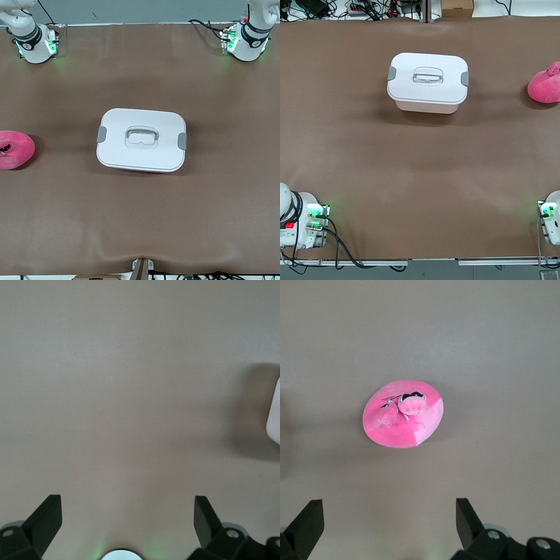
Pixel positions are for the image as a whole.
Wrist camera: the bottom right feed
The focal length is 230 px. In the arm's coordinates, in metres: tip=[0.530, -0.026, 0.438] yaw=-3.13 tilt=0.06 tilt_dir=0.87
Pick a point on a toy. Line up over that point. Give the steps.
Toy: at (404, 421)
Going straight down, the gripper lands at: (404, 426)
Gap right in the picture ≈ 0.001 m
Gap up in the picture ≈ 0.010 m
Picture right, in the arm's axes = (cos(yaw), sin(yaw)) = (cos(-3.13), sin(-3.13)) = (-1.000, -0.012)
Picture up, in the arm's axes = (-sin(yaw), cos(yaw)) = (0.012, -1.000)
Move = gap right · picture right + gap up · picture up = 0.001 · (-1.000, -0.012) + 0.010 · (0.012, -1.000) = (-0.001, -0.010) m
New position = tip + move = (0.530, -0.026) + (-0.001, -0.010) = (0.529, -0.036) m
Length of the move = √((-0.001)² + (-0.010)²) = 0.010 m
Lined up already (within 0.02 m)? 0.010 < 0.02, so yes
